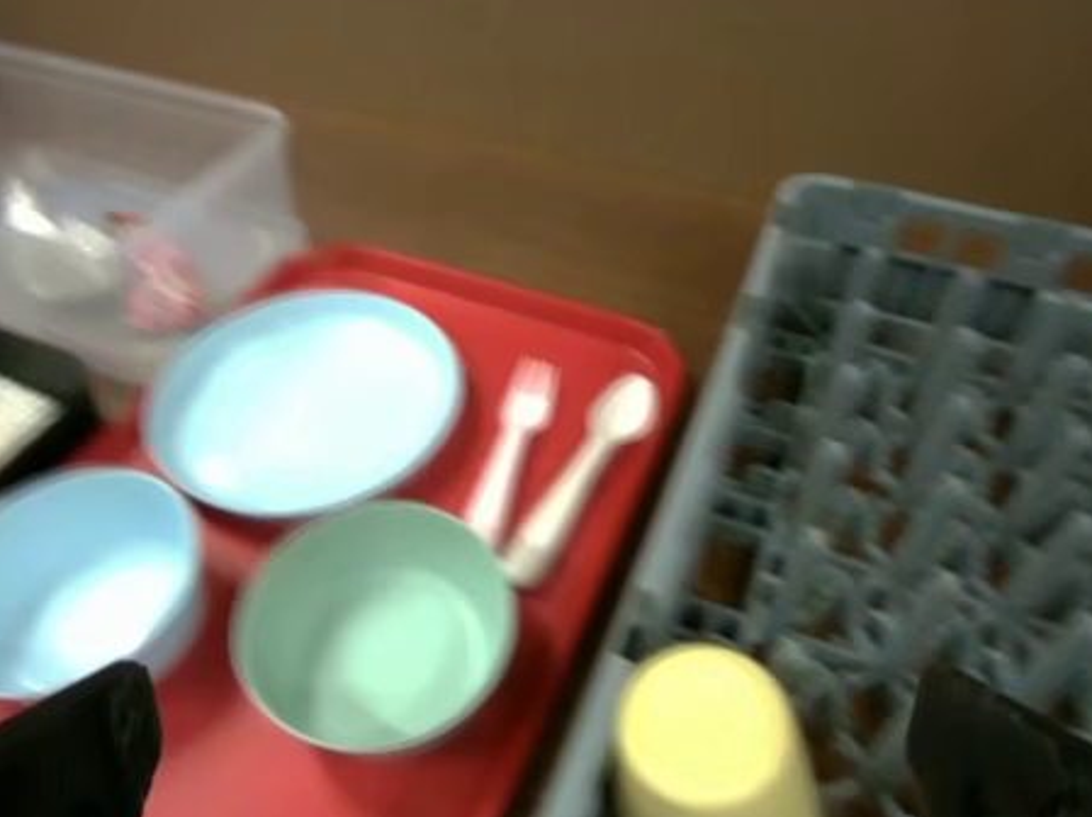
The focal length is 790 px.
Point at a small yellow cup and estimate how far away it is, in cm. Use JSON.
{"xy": [721, 754], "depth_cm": 24.6}
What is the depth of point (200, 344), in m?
0.508
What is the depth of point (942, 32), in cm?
52.3
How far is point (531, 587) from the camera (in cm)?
40.8
